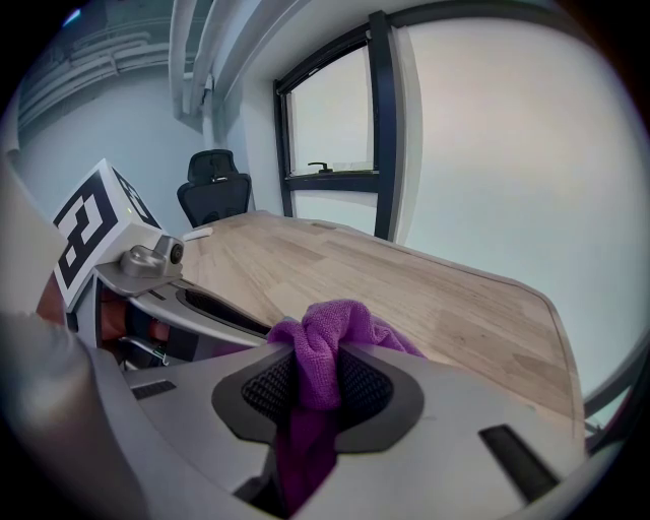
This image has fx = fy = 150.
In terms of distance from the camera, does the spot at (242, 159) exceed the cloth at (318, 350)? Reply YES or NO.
YES

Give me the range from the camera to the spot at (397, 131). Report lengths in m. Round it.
Approximately 0.46m.

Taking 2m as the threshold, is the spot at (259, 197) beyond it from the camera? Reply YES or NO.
NO

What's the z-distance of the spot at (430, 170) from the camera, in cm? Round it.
I'd say 51cm.

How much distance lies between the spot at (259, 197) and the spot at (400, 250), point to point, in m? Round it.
Just about 1.13m.

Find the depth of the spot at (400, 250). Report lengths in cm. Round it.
Its depth is about 34cm.

